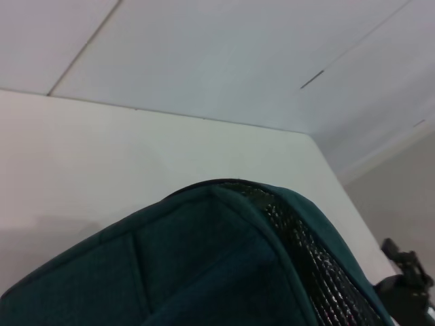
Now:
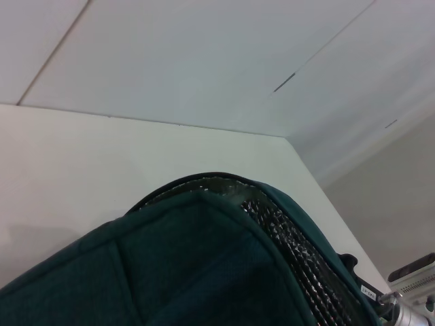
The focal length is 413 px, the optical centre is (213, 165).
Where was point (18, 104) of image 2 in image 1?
[48, 94]
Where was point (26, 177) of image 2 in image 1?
[53, 167]
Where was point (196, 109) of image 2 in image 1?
[220, 103]
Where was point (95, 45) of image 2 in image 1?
[125, 40]
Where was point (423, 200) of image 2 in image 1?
out of view
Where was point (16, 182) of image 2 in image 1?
[44, 172]
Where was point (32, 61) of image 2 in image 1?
[64, 54]
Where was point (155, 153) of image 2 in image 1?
[178, 146]
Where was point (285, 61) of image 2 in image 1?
[313, 59]
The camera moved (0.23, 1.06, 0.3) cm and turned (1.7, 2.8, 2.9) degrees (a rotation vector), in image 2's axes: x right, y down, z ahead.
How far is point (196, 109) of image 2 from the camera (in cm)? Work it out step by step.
Same point in image 1: (220, 103)
Lens distortion: small
Corrected for the turn = (220, 103) rotated by (-1.7, -2.8, -2.9) degrees = (197, 116)
Disparity in y = 116 − 109 = 7 px, too small to triangulate
Depth by eye ≈ 58.7 cm
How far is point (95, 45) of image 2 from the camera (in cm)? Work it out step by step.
Same point in image 1: (125, 40)
Lens distortion: small
Corrected for the turn = (125, 40) rotated by (-1.7, -2.8, -2.9) degrees = (99, 57)
Disparity in y = 57 − 45 = 12 px
Pixels from centre = 57 − 165 = -108 px
Depth = (focal length × move down − pixels from centre × move ahead) ÷ disparity = (413 × 1.06 − (-108) × 0.3) ÷ 12 = (437.78 − (-32.4)) ÷ 12 = 470.18 ÷ 12 = 39.2 cm
